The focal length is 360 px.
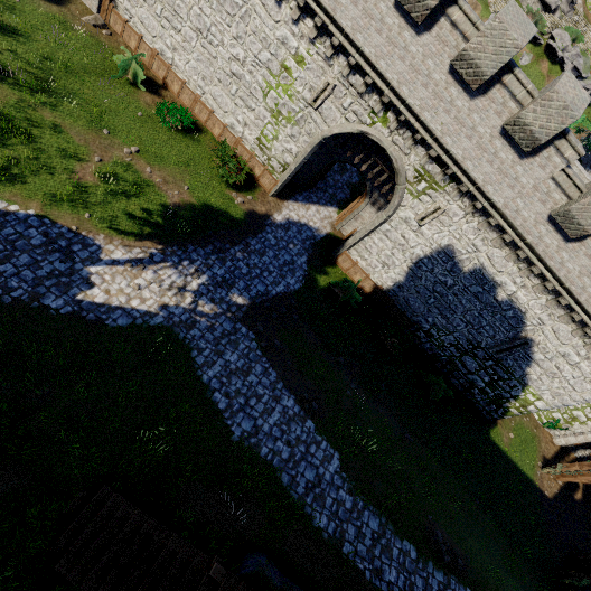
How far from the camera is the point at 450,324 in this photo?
20.0 meters

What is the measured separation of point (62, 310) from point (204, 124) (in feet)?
41.1

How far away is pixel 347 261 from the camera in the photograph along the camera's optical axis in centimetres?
2026

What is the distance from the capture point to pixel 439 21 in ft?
39.6

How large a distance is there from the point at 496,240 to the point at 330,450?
11.6 m

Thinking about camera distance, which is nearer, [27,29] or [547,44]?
[27,29]

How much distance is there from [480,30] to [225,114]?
39.3 feet

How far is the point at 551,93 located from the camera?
11.6 m

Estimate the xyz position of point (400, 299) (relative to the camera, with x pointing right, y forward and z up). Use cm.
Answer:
(596, 2048, -17)

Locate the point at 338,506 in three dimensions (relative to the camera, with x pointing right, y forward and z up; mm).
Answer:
(1487, 12761, -7255)

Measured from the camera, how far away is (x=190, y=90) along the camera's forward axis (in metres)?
18.1

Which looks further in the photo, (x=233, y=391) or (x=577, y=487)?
(x=577, y=487)

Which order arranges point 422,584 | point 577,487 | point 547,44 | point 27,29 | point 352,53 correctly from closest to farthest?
1. point 422,584
2. point 352,53
3. point 27,29
4. point 577,487
5. point 547,44

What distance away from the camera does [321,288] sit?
1912 centimetres

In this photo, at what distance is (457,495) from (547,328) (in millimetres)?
9213

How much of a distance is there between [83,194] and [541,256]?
18801 mm

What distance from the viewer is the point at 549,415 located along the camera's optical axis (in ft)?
85.4

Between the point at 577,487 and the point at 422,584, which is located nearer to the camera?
the point at 422,584

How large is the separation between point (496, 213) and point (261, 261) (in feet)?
34.9

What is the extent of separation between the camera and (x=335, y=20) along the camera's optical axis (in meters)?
13.3

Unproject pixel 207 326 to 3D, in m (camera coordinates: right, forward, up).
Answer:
(-3.47, 14.20, -1.18)

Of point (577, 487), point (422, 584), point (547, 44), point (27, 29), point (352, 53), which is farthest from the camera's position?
point (547, 44)

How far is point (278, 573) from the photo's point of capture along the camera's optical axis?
10352mm
